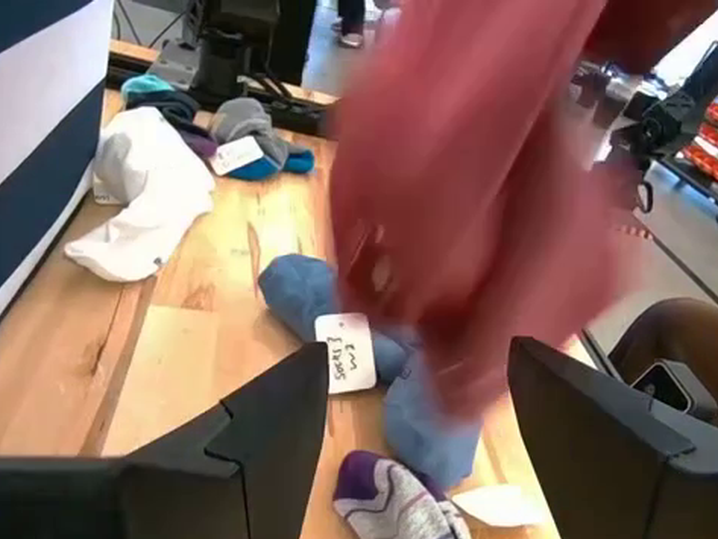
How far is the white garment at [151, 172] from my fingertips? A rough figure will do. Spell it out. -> thirty-five centimetres
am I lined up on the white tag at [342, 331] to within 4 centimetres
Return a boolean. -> false
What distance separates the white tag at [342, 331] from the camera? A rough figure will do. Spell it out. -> thirty-two centimetres
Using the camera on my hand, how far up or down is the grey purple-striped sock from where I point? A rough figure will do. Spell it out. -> down: thirteen centimetres
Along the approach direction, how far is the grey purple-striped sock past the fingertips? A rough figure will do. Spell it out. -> eight centimetres
